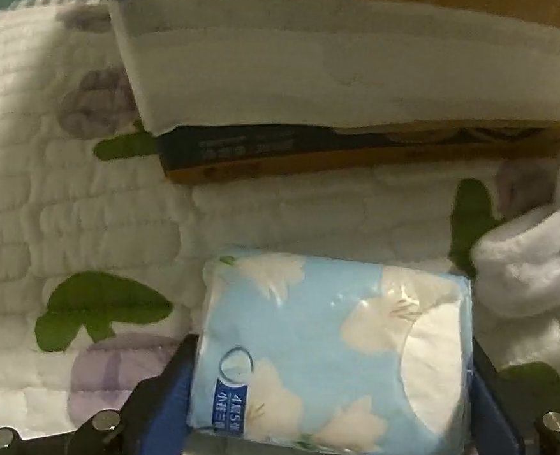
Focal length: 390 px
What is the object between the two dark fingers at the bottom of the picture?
A pack of tissues
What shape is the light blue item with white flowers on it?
It is rectangular with slightly rounded corners.
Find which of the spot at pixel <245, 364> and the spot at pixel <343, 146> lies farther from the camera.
The spot at pixel <343, 146>
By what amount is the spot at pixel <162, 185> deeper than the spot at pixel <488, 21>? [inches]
About 2.1 inches
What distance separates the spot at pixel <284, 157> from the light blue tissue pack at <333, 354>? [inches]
About 2.3 inches
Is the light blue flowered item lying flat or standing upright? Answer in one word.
Flat
